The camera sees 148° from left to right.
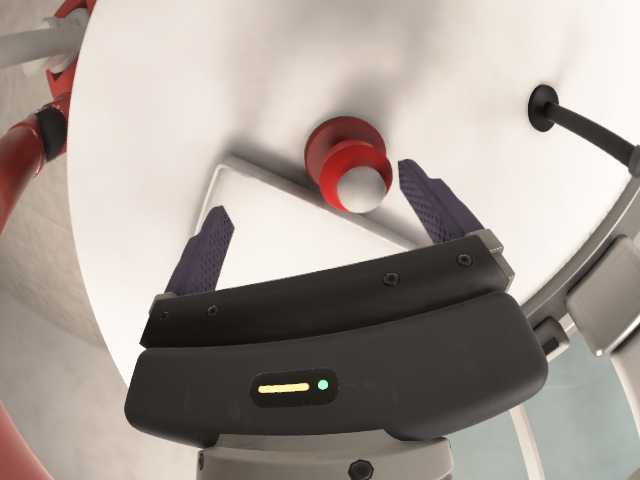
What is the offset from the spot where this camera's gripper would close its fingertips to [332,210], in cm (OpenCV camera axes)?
(1.6, 0.4, 4.8)

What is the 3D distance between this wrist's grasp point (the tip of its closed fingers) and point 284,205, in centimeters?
6.4

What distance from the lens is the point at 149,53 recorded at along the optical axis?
0.114 metres

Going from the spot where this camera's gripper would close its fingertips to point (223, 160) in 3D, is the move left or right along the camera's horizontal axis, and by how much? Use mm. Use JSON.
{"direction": "left", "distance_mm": 64}

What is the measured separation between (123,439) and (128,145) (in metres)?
3.349

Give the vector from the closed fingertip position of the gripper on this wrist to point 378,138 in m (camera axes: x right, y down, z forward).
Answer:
(0.049, -0.047, 0.020)

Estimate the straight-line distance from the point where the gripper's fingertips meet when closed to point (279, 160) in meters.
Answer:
0.056

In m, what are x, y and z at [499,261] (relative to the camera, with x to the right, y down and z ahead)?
(0.060, 0.007, 0.068)

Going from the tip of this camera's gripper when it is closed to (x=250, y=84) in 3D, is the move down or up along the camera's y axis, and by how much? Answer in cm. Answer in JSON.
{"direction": "up", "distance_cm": 8.1}

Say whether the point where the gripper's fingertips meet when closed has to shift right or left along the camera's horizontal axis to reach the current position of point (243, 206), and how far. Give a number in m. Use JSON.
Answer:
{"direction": "left", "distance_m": 0.060}

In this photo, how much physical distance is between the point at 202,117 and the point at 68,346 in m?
3.717

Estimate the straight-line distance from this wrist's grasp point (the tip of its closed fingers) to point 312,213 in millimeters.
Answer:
67

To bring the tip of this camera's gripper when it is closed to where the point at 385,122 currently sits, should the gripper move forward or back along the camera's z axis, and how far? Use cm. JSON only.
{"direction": "forward", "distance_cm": 2.1}

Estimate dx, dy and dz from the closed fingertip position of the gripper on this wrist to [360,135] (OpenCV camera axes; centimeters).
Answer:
(3.5, -4.8, 1.8)

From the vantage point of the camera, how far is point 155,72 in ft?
0.410

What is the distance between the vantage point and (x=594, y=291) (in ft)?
0.905

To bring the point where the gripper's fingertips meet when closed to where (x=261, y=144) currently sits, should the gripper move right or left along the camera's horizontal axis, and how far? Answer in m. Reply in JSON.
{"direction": "left", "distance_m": 0.038}

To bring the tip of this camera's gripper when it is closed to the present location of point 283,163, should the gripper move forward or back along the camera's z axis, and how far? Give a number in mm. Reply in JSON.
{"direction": "forward", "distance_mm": 38}

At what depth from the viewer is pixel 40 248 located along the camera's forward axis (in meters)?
1.071

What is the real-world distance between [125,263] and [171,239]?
0.303 ft
